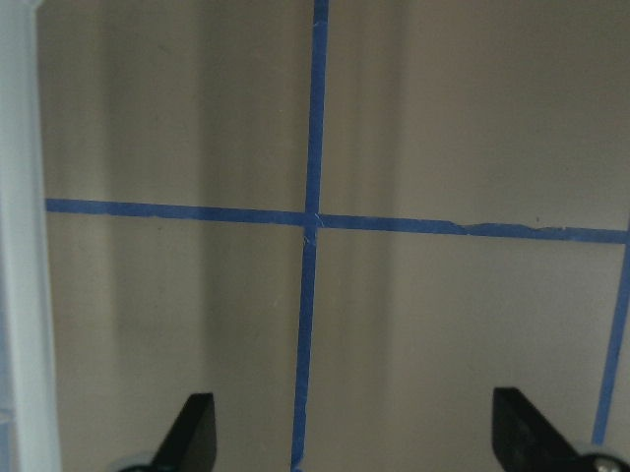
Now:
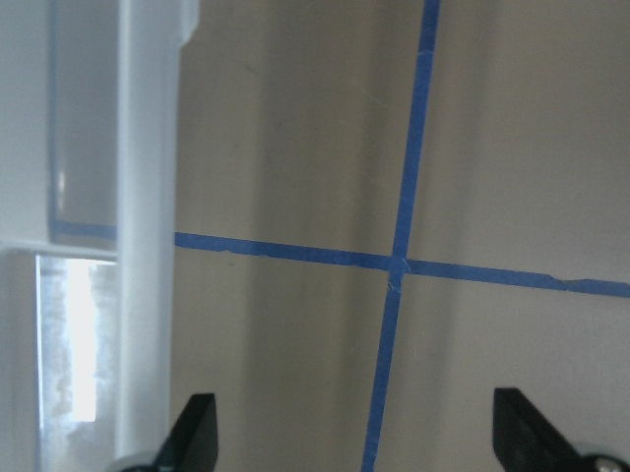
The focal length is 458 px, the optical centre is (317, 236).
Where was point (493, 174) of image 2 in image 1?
[390, 131]
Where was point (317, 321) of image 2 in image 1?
[242, 276]
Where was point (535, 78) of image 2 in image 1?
[420, 40]
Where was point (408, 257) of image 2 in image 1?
[320, 212]
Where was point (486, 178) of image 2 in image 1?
[385, 135]
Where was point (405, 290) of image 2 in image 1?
[320, 243]
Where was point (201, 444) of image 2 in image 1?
on the gripper
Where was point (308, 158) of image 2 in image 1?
[222, 126]
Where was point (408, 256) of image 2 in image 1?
[320, 211]
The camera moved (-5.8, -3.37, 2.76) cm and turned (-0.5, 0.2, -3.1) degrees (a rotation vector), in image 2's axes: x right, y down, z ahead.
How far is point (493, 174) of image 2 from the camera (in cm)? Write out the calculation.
In image 1: (390, 131)
Lens distortion: small
With the camera's turn undone = (390, 131) rotated by (0.5, -0.2, 3.1) degrees = (394, 131)
Disparity in x = 394 - 493 = -99 px
Pixels from centre = 394 - 317 = 77 px
Depth = (focal length * move right - pixels from centre * move ahead) / disparity = (458 * (-5.8) - 77 * 2.76) / (-99) = (-2656.4 - 212.52) / (-99) = -2868.92 / (-99) = 29.0 cm
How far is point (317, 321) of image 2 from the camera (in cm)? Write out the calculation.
In image 1: (242, 276)
Lens distortion: small
With the camera's turn undone = (242, 276) rotated by (0.5, -0.2, 3.1) degrees = (238, 268)
Disparity in x = 238 - 317 = -79 px
Pixels from centre = 238 - 317 = -79 px
Depth = (focal length * move right - pixels from centre * move ahead) / disparity = (458 * (-5.8) - (-79) * 2.76) / (-79) = (-2656.4 - (-218.04)) / (-79) = -2438.36 / (-79) = 30.9 cm
